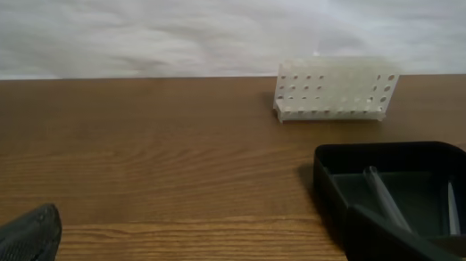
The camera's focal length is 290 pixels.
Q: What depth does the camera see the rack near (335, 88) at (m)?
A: roughly 0.46 metres
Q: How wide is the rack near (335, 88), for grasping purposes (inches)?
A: roughly 4 inches
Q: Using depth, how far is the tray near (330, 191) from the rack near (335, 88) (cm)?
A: roughly 21 centimetres
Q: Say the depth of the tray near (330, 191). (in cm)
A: roughly 31 centimetres
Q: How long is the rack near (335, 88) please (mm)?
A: roughly 189 millimetres
